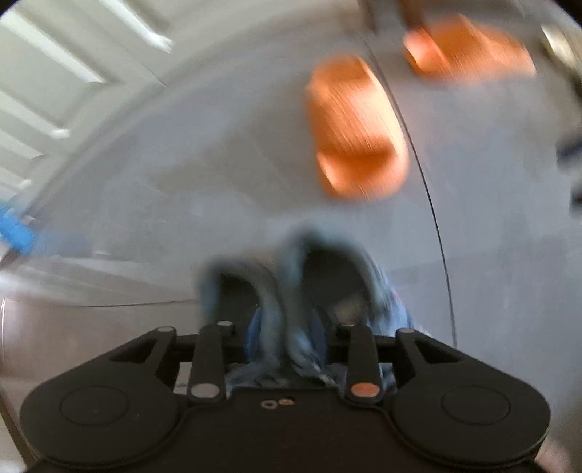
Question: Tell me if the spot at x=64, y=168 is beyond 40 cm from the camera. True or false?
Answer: True.

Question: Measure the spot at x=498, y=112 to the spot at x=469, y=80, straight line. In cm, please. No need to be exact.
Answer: Close to 9 cm.

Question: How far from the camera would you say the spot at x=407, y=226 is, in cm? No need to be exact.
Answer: That's 30 cm.

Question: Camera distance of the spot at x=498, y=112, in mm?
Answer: That's 292 mm.

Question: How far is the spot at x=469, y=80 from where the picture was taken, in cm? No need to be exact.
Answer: Looks like 33 cm.

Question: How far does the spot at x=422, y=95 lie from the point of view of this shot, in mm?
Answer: I'd estimate 350 mm.

